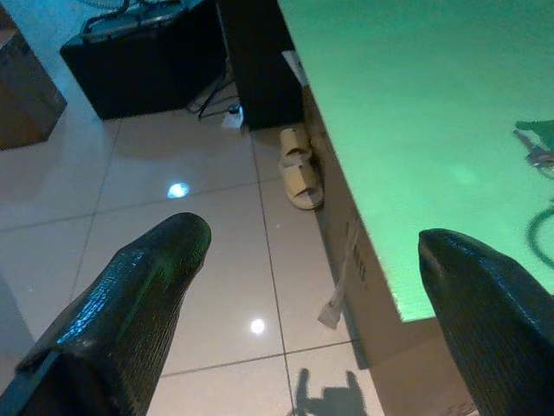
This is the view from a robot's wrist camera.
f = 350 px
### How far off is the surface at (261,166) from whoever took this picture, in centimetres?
111.7 centimetres

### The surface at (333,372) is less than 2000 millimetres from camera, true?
yes

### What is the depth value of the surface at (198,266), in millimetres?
102 millimetres

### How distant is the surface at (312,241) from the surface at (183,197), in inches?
16.7 inches

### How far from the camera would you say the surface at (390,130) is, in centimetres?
34.8 centimetres

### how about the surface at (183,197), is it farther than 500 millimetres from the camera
yes

